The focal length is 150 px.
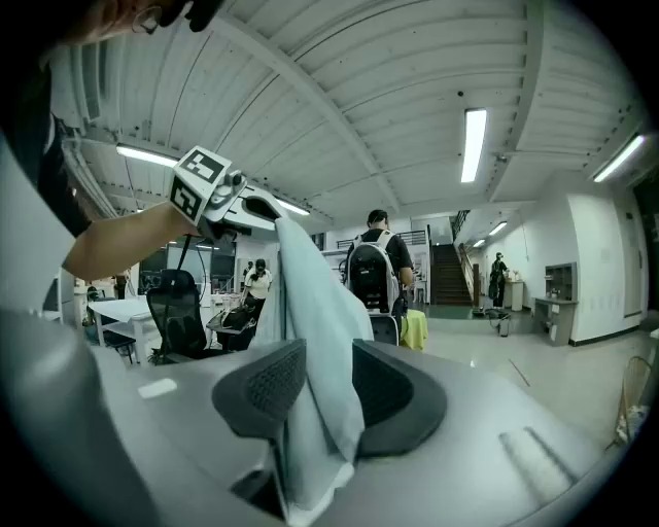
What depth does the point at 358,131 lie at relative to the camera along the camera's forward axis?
150.9 cm

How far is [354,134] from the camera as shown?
4.817 feet

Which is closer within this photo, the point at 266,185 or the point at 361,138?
the point at 361,138

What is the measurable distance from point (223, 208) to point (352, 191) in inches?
124.68

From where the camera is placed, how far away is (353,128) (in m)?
1.46

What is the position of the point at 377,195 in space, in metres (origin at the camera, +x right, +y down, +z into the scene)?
(1.028, -1.441, 3.014)

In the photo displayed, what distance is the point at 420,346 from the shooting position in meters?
1.60

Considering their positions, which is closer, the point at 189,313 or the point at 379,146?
the point at 189,313

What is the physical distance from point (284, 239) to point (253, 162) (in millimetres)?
2610

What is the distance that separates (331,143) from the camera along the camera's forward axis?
1737mm

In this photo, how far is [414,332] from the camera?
152.2 centimetres

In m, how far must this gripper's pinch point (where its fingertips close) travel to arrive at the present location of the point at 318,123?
2.12

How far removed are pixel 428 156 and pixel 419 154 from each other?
0.511 feet

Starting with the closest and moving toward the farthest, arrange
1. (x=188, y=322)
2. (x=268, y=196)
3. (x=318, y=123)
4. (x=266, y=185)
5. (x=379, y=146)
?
(x=268, y=196) < (x=188, y=322) < (x=318, y=123) < (x=379, y=146) < (x=266, y=185)

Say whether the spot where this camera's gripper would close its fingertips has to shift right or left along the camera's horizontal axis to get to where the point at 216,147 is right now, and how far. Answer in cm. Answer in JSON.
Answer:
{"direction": "left", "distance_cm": 153.4}

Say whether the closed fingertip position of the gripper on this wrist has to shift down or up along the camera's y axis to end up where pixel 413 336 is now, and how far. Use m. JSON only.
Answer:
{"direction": "down", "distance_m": 0.755}

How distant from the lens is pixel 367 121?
1.36 meters

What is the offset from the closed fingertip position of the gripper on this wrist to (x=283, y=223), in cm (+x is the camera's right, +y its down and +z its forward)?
(-5.8, -11.2, 11.3)

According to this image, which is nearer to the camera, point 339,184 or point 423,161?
point 423,161

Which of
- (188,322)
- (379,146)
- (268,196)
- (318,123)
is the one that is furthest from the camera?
(379,146)

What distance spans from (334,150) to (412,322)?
2.41 metres

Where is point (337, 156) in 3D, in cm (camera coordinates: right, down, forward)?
(13.0, -154.9, 198.7)

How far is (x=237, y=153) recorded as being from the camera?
5.844 ft

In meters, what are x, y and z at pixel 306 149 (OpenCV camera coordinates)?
(-0.302, -1.572, 1.846)

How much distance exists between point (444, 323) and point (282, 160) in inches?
167.67

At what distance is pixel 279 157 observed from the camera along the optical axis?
1.99 m

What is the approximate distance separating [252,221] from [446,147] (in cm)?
261.2
